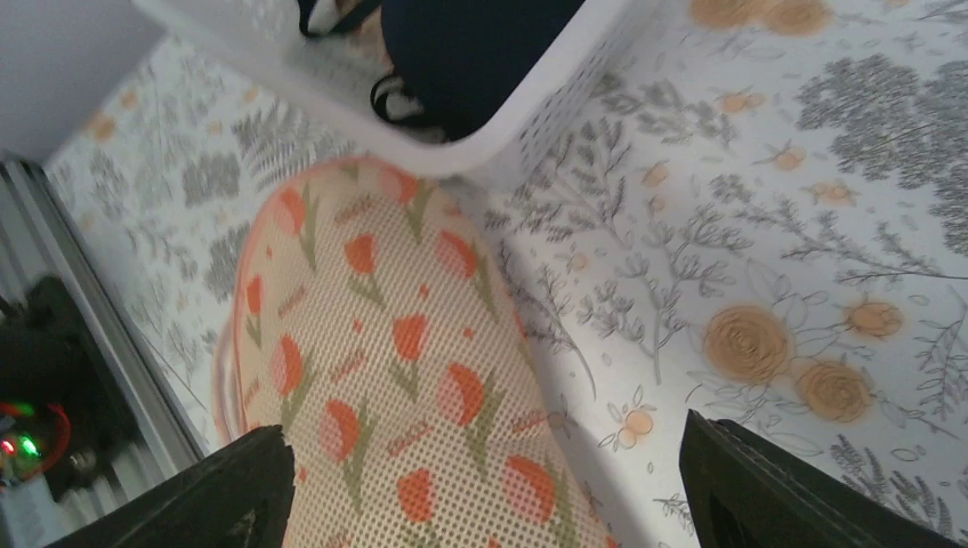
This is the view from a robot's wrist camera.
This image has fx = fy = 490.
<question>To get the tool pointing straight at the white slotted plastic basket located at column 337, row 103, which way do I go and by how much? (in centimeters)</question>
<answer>left by 7.9, up by 4.7</answer>
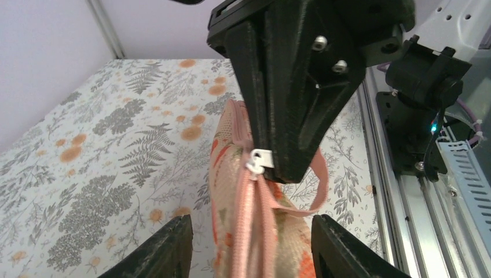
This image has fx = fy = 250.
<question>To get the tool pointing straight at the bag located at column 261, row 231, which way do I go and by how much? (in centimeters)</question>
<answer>right by 0.4, down by 0.7</answer>
